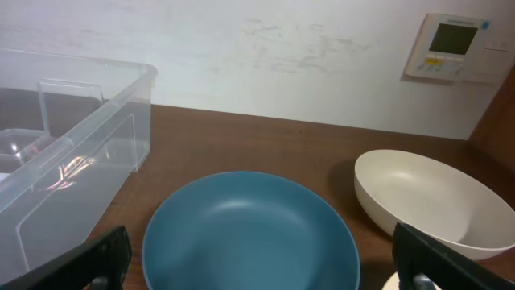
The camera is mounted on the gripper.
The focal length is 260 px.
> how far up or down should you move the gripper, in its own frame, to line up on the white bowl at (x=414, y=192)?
17.6cm down
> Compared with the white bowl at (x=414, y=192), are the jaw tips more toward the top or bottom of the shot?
bottom
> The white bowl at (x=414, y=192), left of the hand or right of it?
right
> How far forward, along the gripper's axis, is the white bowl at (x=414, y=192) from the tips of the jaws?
28.3cm
